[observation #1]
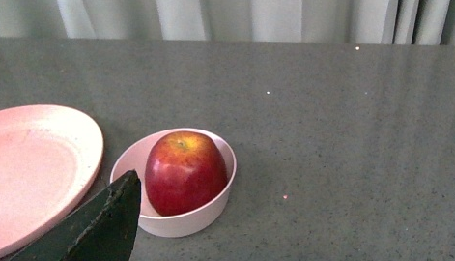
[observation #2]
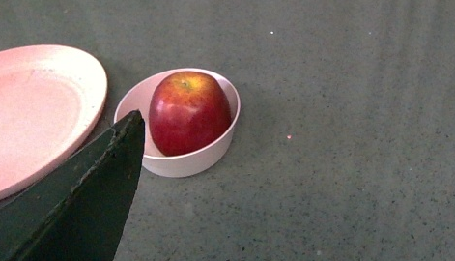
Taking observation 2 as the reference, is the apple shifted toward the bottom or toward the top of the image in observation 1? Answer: Toward the bottom
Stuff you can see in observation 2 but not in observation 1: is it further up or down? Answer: Down
